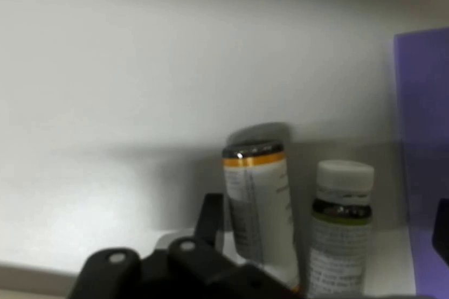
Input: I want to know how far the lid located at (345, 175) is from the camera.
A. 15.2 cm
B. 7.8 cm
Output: A
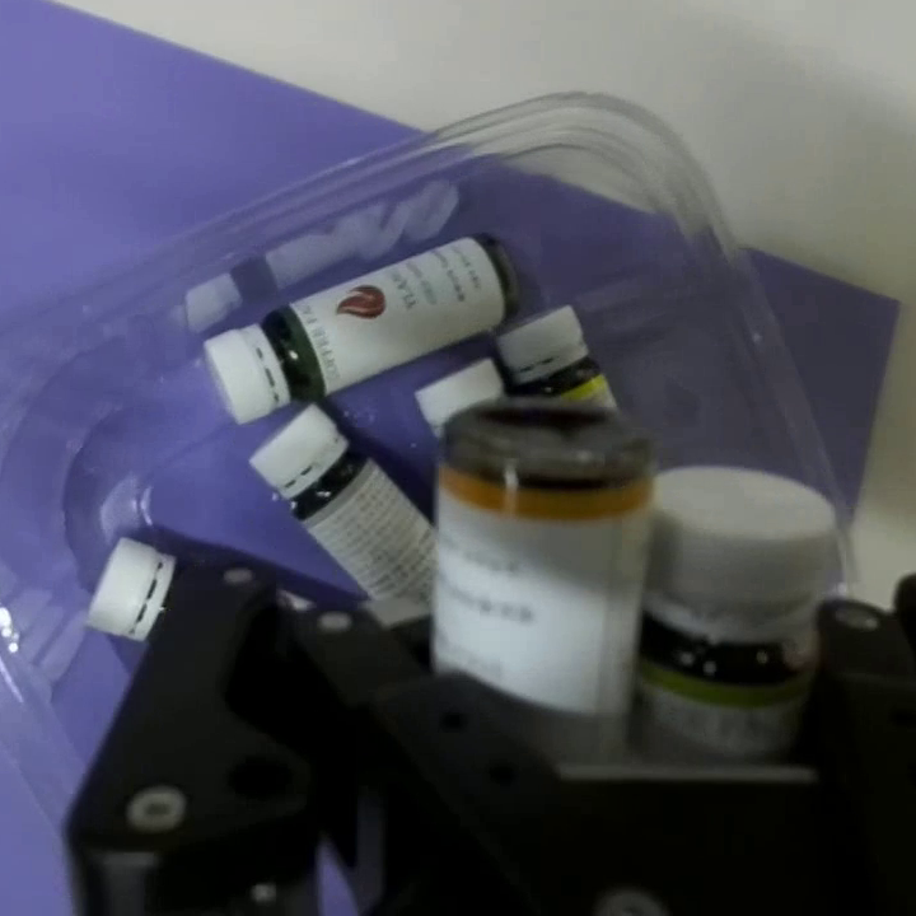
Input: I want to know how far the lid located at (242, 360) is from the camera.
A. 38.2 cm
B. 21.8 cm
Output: B
